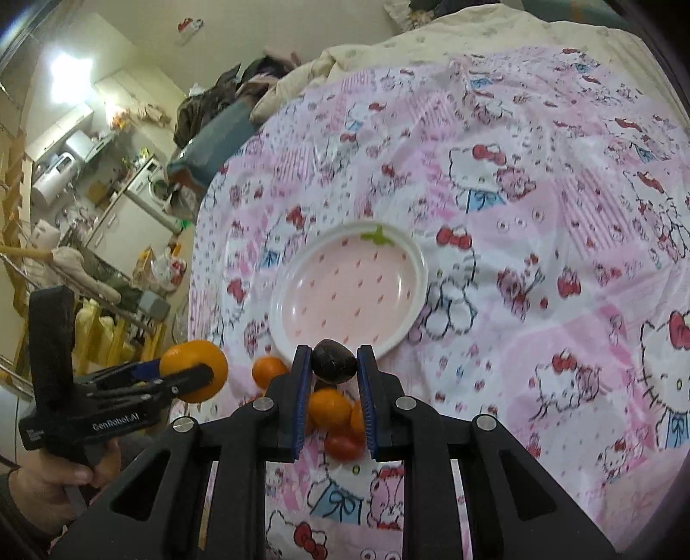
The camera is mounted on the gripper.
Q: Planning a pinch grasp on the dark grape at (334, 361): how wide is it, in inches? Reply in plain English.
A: 0.8 inches
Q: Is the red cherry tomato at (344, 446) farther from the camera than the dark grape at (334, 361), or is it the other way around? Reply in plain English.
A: The farther one is the red cherry tomato.
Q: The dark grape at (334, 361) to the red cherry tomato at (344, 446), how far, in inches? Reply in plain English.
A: Around 5.8 inches, point to point.
